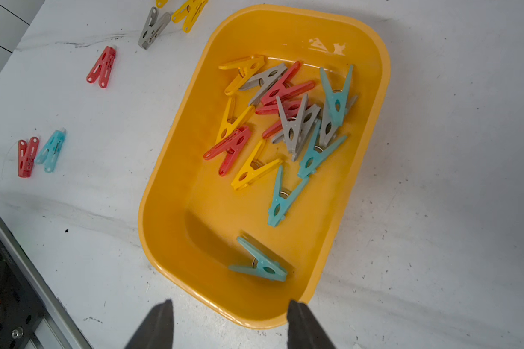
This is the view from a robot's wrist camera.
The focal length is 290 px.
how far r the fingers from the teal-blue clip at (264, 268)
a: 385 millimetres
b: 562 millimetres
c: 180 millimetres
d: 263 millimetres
c
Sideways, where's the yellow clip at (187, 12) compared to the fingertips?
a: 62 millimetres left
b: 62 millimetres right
a
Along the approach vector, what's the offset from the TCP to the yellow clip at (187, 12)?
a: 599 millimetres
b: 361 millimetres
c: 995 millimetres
b
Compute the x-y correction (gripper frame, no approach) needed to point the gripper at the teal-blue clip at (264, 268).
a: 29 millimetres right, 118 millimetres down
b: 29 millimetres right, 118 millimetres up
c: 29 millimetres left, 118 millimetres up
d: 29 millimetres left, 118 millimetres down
a
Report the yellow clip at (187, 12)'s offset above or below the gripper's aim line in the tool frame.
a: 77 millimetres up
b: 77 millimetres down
a
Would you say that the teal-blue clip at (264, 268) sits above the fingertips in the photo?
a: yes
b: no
a
